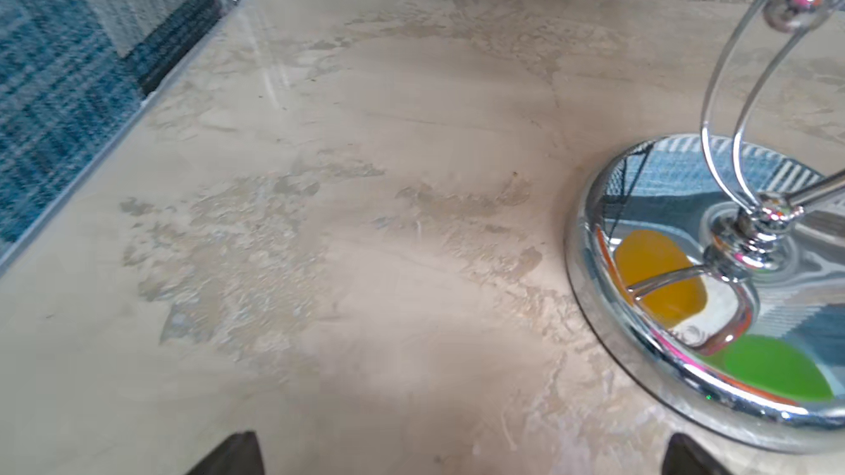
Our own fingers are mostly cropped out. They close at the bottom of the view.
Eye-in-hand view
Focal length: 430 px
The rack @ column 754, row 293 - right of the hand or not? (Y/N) Y
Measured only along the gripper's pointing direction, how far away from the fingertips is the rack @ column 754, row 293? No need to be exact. 8 centimeters
